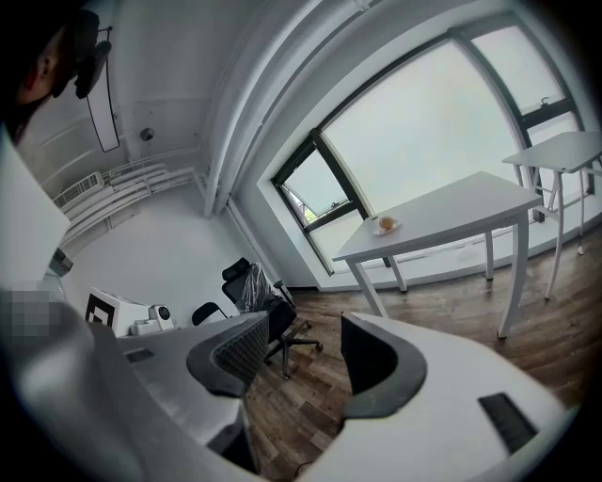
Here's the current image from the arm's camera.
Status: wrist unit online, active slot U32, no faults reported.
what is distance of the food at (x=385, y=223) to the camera Seen from the camera, the food at (x=385, y=223) lies at a depth of 0.63 m.
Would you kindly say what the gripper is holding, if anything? Nothing
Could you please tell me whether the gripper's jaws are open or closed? Open
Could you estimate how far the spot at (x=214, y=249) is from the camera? From the viewpoint of this photo, the spot at (x=214, y=249) is 2.15 m away.
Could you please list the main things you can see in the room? White tables, a small plate with an orange-ish item, a black office chair, windows, ceiling pipes
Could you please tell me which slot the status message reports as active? U32
